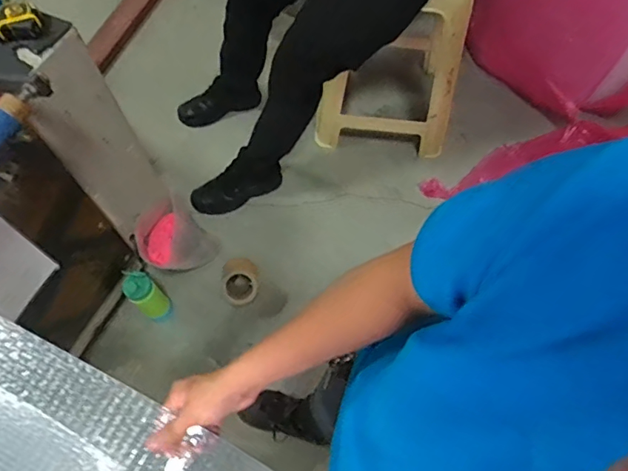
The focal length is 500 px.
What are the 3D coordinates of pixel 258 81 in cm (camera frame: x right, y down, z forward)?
(-18.7, -52.3, 167.9)

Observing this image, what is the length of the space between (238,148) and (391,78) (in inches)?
27.18

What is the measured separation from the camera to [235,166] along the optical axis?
1513 millimetres

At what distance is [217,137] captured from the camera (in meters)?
1.57

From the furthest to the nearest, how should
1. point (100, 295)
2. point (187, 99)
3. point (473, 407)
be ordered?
point (187, 99), point (100, 295), point (473, 407)

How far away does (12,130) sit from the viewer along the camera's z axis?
0.65 meters

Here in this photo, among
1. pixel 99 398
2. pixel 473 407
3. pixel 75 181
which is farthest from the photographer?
pixel 75 181

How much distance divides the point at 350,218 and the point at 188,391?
1047mm

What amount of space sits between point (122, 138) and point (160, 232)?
0.36 meters

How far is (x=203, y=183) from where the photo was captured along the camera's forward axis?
1534 mm

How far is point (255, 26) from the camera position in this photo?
59.50 inches

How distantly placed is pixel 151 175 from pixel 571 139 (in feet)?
4.19

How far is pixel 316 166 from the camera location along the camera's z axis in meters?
1.64

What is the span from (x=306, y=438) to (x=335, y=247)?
0.57m

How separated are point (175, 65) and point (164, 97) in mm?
114

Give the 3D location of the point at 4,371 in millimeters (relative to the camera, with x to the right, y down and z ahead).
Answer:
(-324, 143, 520)

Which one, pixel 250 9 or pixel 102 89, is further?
pixel 250 9

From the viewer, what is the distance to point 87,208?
40.25 inches

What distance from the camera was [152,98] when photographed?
164.1 centimetres

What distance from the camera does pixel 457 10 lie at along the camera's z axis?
1.20 m

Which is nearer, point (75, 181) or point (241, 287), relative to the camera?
point (75, 181)

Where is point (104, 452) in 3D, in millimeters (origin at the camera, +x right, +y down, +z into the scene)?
(-209, 217, 495)

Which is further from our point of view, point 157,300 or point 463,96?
point 463,96
